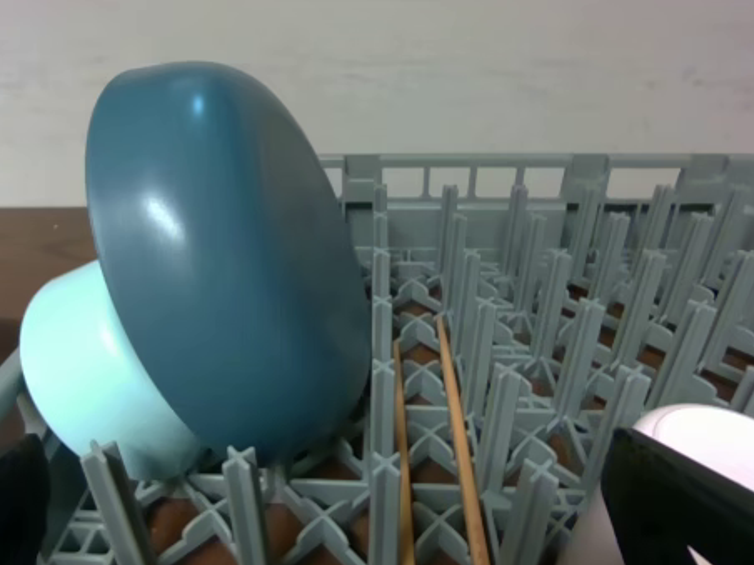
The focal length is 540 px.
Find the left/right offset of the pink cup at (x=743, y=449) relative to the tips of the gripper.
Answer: About 133 millimetres to the right.
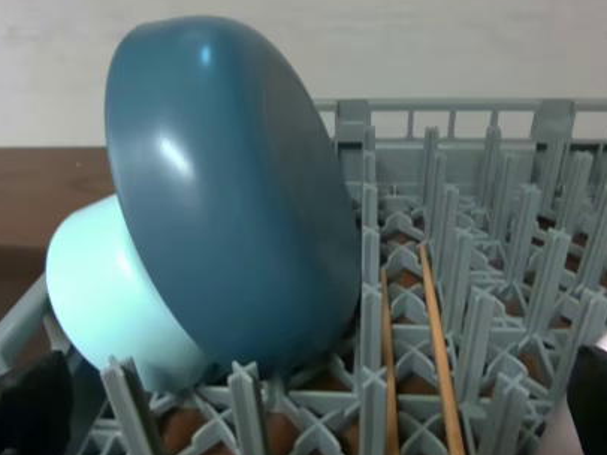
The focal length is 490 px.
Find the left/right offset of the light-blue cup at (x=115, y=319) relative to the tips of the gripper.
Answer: About 97 millimetres to the left.
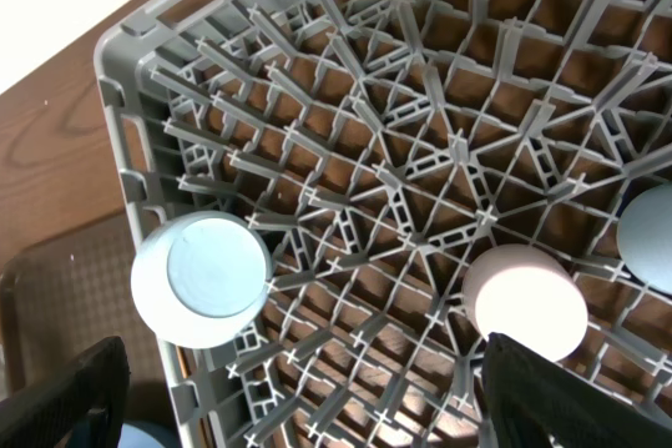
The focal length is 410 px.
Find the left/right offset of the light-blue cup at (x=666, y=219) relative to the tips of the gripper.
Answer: About 203 millimetres to the right.
